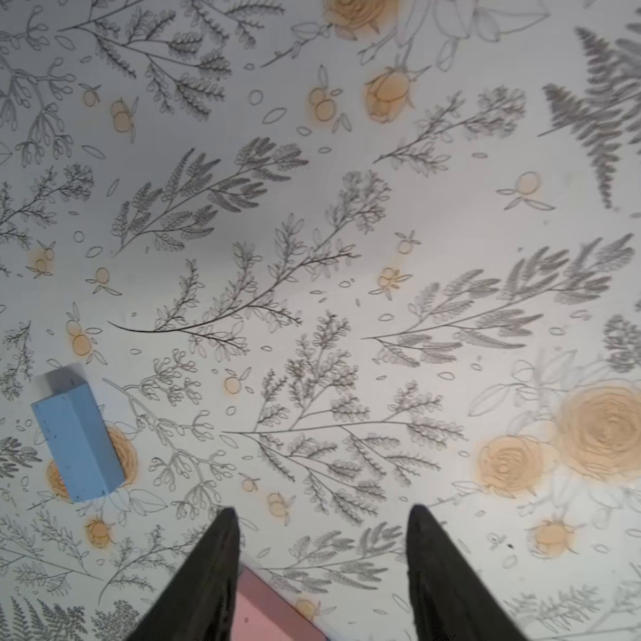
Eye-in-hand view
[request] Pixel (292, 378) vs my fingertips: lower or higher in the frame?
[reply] Higher.
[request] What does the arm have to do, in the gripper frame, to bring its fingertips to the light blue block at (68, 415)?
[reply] Left 0.138 meters; down 0.047 meters; forward 0.094 meters.
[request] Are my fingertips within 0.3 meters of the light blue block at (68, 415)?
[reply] Yes.
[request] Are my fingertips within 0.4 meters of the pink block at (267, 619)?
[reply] Yes.
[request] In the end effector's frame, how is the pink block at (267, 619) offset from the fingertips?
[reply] Left 0.027 meters; down 0.138 meters; forward 0.044 meters.
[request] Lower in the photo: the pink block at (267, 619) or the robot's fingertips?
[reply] The pink block at (267, 619).
